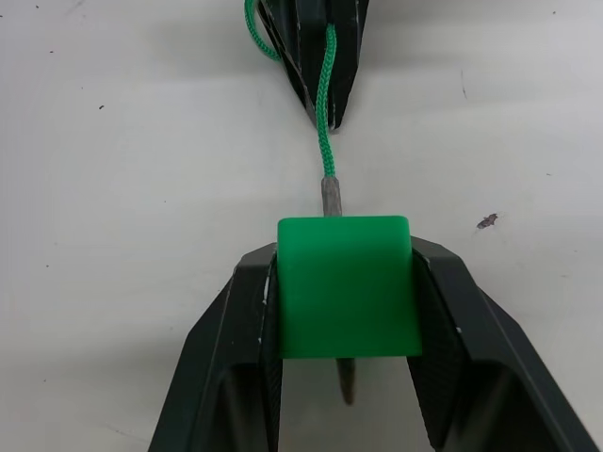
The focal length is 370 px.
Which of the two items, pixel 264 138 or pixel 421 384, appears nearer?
pixel 421 384

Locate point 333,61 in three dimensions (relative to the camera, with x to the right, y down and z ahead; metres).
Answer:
(0.009, -0.045, 0.103)

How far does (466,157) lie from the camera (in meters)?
0.116

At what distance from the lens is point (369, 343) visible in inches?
2.86

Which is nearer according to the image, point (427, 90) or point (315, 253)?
point (315, 253)

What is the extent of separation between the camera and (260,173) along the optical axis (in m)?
0.112

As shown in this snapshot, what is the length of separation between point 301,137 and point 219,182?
0.029 metres

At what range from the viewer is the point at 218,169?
0.370 feet

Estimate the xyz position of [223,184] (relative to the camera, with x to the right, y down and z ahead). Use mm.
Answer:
(-23, -12, 111)

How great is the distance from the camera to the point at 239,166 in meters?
0.113

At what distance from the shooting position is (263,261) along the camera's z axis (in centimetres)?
7.8

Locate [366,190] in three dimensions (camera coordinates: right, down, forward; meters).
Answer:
(0.019, -0.010, 0.110)

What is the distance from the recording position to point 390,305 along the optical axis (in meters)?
0.074

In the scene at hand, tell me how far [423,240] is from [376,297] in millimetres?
22

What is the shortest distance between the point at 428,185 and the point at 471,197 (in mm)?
14

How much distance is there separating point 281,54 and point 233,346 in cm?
8.9

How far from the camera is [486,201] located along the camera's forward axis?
0.367 ft

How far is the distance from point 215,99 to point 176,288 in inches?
2.44

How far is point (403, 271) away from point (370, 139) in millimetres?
53

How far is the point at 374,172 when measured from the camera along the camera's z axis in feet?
0.366
